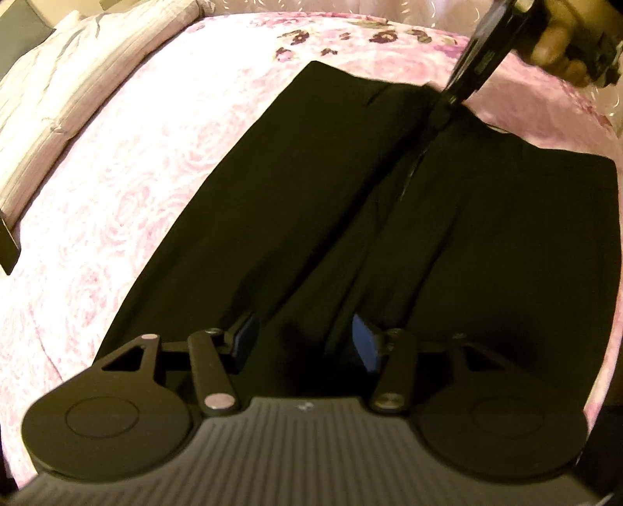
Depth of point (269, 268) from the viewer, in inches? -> Looks like 8.8 in.
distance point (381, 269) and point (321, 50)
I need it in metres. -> I'd say 0.348 m.
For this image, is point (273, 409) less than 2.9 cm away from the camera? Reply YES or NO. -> NO
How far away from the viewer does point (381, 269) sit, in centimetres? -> 20.8 cm.
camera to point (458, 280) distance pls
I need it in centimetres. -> 18.8 cm, roughly.
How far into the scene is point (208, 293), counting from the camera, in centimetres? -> The depth is 22.2 cm.
